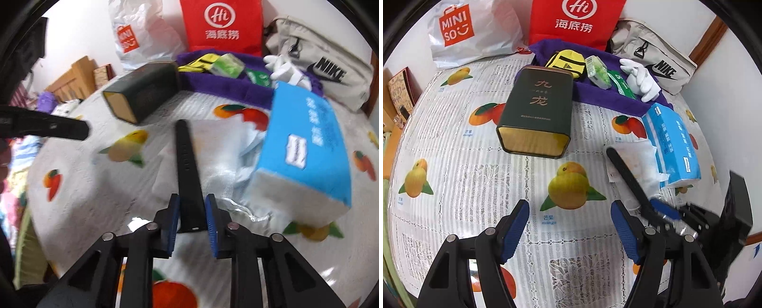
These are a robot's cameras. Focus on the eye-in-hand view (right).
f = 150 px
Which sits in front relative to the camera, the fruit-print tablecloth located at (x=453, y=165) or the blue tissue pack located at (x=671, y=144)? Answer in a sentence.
Between the fruit-print tablecloth located at (x=453, y=165) and the blue tissue pack located at (x=671, y=144), the one more in the foreground is the fruit-print tablecloth.
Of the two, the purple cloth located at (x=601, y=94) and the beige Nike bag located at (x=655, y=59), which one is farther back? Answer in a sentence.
From the camera's viewpoint, the farther of the purple cloth located at (x=601, y=94) and the beige Nike bag located at (x=655, y=59) is the beige Nike bag.
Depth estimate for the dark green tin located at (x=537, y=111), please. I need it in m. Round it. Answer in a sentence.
Along the camera's viewing axis, the dark green tin located at (x=537, y=111) is 0.14 m out.
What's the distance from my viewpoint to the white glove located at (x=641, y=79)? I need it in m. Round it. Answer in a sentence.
The white glove located at (x=641, y=79) has a depth from the camera of 0.26 m.
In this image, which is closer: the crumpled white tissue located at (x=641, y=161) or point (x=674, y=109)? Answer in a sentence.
Comparing the crumpled white tissue located at (x=641, y=161) with point (x=674, y=109), the nearer to the camera is the crumpled white tissue located at (x=641, y=161).
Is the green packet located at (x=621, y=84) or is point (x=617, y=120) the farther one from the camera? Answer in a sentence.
Looking at the green packet located at (x=621, y=84) and point (x=617, y=120), the one further back is the green packet located at (x=621, y=84).
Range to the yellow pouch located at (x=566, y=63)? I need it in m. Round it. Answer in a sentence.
Seen from the camera, the yellow pouch located at (x=566, y=63) lies at a depth of 0.26 m.
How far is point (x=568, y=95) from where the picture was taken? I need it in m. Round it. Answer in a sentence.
The distance from the camera to point (x=568, y=95) is 0.16 m.
